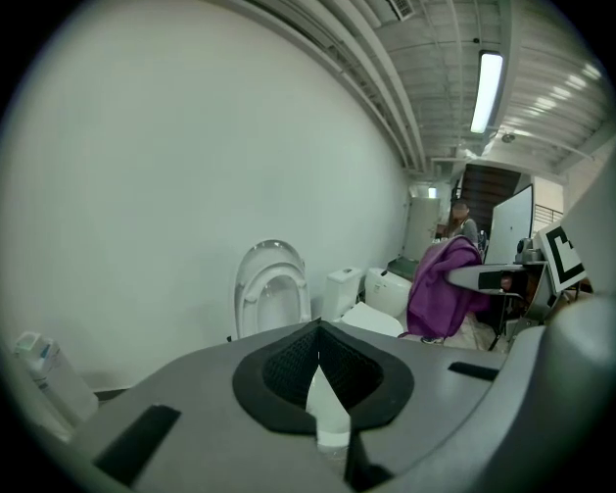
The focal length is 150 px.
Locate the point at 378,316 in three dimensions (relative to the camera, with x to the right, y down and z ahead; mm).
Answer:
(569, 567, 1063)

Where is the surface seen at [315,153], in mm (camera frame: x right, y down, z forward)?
(57, -730, 1047)

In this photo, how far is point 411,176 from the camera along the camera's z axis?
324.5 centimetres

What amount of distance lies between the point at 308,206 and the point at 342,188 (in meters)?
0.480

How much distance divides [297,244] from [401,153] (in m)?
2.572

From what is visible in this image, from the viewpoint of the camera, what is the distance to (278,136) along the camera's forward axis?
2.658 ft

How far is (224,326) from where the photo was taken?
832 mm

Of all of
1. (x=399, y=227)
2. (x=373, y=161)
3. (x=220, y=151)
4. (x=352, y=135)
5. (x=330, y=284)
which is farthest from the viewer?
(x=399, y=227)

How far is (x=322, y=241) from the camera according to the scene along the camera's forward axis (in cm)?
134.5

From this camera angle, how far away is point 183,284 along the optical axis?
635 millimetres

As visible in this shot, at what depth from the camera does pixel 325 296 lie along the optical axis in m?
1.079

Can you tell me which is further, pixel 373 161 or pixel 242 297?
pixel 373 161

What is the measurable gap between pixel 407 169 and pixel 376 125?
5.250ft

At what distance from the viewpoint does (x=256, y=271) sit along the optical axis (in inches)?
21.69

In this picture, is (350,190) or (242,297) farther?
(350,190)

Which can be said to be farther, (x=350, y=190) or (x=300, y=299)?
(x=350, y=190)

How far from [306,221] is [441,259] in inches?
40.72

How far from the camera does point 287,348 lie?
7.2 cm

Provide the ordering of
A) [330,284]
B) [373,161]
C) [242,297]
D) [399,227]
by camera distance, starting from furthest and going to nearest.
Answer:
1. [399,227]
2. [373,161]
3. [330,284]
4. [242,297]

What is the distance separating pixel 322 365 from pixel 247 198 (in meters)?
0.866

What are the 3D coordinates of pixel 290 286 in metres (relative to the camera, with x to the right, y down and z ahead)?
(-0.092, 0.208, 0.750)

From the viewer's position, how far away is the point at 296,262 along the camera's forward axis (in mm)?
743

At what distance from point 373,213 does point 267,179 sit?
1672mm
